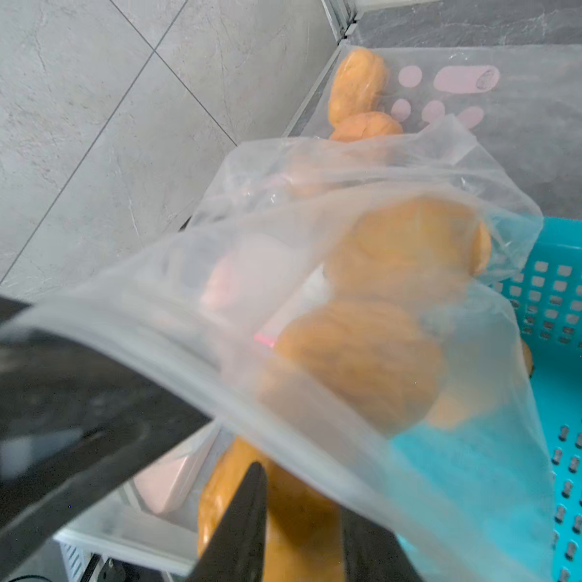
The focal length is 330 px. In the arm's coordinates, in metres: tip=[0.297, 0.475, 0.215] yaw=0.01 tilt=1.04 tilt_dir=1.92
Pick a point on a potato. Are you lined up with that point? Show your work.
Potato: pixel (301, 537)
Where the gripper would land if lowered straight down: (309, 477)
Gap right in the picture ≈ 0.004 m
Gap up in the picture ≈ -0.012 m
Picture right, in the arm's axes = (cos(yaw), sin(yaw)) = (cos(0.01), sin(0.01)) = (1.000, 0.010)
Picture up, in the arm's axes = (-sin(yaw), cos(yaw)) = (-0.010, 1.000)
Move = gap right × picture right + gap up × picture up = 0.004 × (1.000, 0.010) + (-0.012) × (-0.010, 1.000) = (0.004, -0.012) m
New position = tip + move = (0.297, 0.475) + (0.004, -0.012) = (0.301, 0.463) m
Distance to move = √(0.004² + (-0.012)²) = 0.013 m
Lined up (within 0.02 m)? 0.013 < 0.02, so yes
